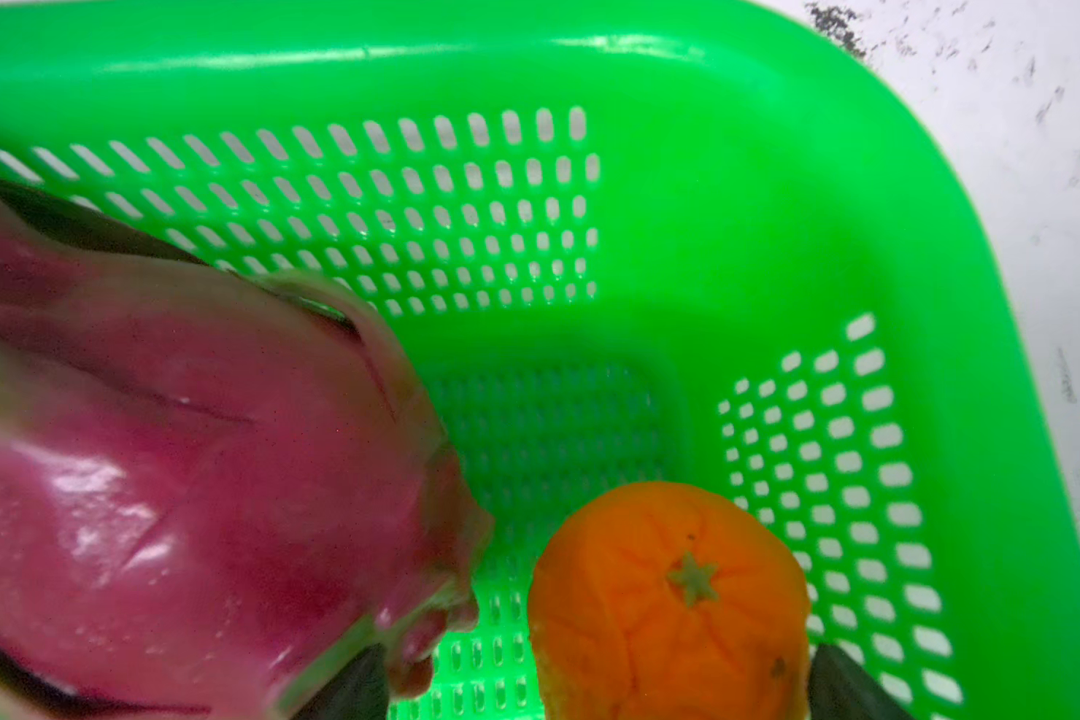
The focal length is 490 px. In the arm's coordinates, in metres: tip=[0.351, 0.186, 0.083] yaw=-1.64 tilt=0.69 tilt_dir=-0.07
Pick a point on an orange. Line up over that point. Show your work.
Orange: pixel (666, 597)
Spot straight below the gripper: (604, 670)
Error right in the picture: about 0.012 m
Error up in the picture: about 0.012 m
Picture right, in the arm's axes = (cos(yaw), sin(yaw)) = (cos(-1.64), sin(-1.64)) = (-0.069, -0.998)
Picture up, in the arm's axes = (-sin(yaw), cos(yaw)) = (0.998, -0.069)
Move = error right * picture right + error up * picture up = 0.012 * (-0.069, -0.998) + 0.012 * (0.998, -0.069) = (0.011, -0.013) m
Target = tip + move = (0.351, 0.186) + (0.011, -0.013) = (0.362, 0.173) m
Distance to move = sqrt(0.011^2 + (-0.013)^2) = 0.017 m
Lined up already (within 0.02 m)? 0.017 < 0.02, so yes
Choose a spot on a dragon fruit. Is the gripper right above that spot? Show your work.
Dragon fruit: pixel (204, 515)
Spot straight below the gripper: (604, 670)
Error right in the picture: about -0.068 m
Error up in the picture: about 0.026 m
Picture right, in the arm's axes = (cos(yaw), sin(yaw)) = (cos(-1.64), sin(-1.64)) = (-0.069, -0.998)
Picture up, in the arm's axes = (-sin(yaw), cos(yaw)) = (0.998, -0.069)
Move = error right * picture right + error up * picture up = -0.068 * (-0.069, -0.998) + 0.026 * (0.998, -0.069) = (0.031, 0.066) m
Target = tip + move = (0.351, 0.186) + (0.031, 0.066) = (0.382, 0.252) m
Distance to move = sqrt(0.031^2 + 0.066^2) = 0.073 m
Lined up (within 0.02 m)? 0.073 >= 0.02, so no
